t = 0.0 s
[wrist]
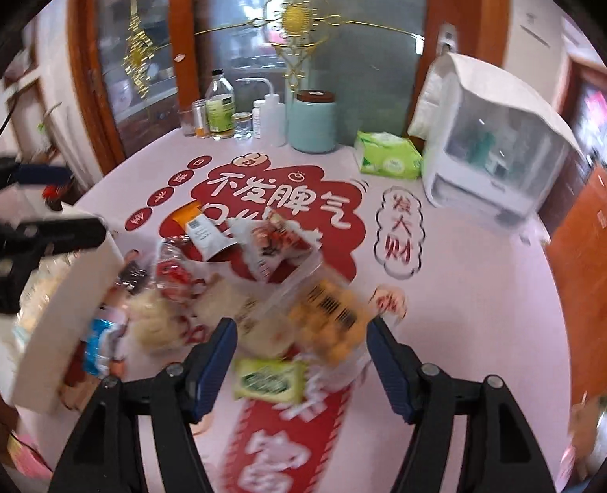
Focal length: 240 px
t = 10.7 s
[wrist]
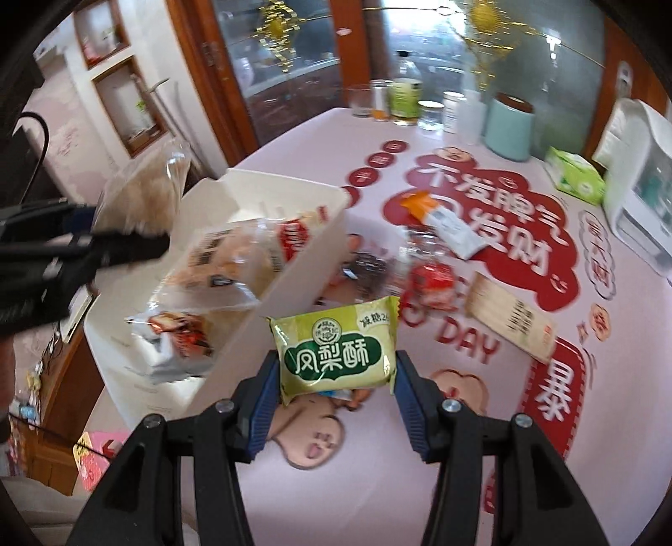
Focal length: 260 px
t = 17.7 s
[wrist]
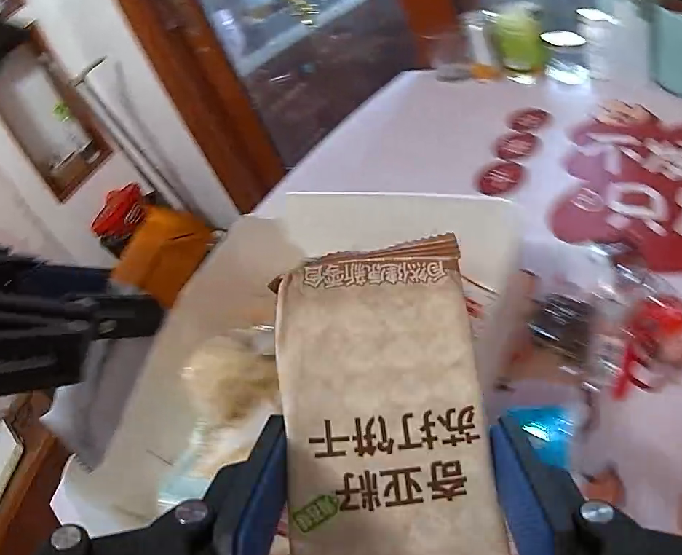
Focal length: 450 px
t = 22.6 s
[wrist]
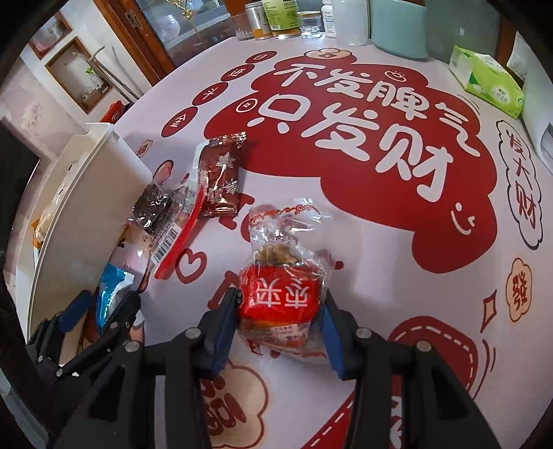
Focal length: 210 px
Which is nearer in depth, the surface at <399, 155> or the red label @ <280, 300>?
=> Pretty sure it's the red label @ <280, 300>.
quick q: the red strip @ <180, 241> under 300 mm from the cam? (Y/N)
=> Y
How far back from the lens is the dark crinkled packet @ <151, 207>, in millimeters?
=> 169 mm, roughly.
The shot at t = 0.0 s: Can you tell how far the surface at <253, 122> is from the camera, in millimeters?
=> It's about 556 mm away.
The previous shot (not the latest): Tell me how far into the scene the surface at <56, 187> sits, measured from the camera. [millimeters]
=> About 1321 mm.
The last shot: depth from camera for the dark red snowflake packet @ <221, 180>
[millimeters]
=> I'd estimate 164 mm.
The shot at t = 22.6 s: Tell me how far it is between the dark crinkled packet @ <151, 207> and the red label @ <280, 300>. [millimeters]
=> 151 mm
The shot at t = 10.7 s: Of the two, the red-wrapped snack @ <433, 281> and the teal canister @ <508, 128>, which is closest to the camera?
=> That would be the red-wrapped snack.
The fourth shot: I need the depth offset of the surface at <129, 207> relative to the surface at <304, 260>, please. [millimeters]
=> 74 mm, approximately.
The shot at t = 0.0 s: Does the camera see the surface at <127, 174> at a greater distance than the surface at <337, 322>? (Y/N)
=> Y
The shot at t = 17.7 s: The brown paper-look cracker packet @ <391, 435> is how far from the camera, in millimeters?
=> Estimated at 109 mm.
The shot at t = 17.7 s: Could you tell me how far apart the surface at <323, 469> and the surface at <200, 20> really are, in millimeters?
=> Somewhere around 1190 mm.
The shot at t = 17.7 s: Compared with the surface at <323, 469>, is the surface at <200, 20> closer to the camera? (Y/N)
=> N
